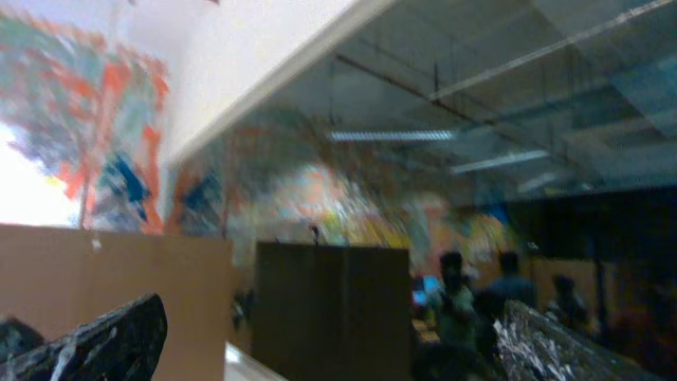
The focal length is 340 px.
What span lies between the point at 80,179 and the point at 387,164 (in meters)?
2.730

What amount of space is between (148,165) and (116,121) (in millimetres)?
537

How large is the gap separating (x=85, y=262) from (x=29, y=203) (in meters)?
1.485

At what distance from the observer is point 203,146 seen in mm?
2008

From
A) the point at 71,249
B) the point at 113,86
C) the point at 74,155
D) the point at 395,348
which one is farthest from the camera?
the point at 113,86

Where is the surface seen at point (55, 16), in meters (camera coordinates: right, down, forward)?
(-1.865, -1.153, 2.267)

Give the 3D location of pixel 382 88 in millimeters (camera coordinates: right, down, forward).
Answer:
(308, -664, 2255)

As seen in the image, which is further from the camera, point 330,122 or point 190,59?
point 330,122

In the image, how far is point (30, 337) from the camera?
1.390ft

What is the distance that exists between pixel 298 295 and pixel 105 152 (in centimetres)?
174.6

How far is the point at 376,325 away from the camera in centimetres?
153.1

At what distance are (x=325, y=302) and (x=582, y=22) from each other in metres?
1.519

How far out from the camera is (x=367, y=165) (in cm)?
370.9

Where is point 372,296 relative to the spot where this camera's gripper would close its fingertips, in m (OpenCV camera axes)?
(0.168, 0.445, 1.442)

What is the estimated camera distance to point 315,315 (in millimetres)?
1351

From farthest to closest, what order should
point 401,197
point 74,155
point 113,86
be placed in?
point 401,197 > point 113,86 > point 74,155

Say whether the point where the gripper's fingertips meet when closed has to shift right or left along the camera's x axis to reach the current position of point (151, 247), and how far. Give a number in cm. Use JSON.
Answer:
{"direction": "left", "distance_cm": 55.7}

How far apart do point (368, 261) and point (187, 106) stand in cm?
157.6

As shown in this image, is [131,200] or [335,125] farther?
[335,125]

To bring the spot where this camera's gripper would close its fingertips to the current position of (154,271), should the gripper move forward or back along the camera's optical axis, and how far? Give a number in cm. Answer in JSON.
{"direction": "forward", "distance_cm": 94.0}

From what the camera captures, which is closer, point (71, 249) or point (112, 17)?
point (71, 249)

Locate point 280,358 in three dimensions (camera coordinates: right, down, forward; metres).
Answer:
(-0.199, 0.615, 1.246)

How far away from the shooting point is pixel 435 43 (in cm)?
166.5

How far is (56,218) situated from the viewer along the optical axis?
202.1 cm

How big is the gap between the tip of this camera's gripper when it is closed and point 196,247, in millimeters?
1129

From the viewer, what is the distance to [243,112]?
1.485 m

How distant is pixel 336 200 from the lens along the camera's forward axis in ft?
11.329
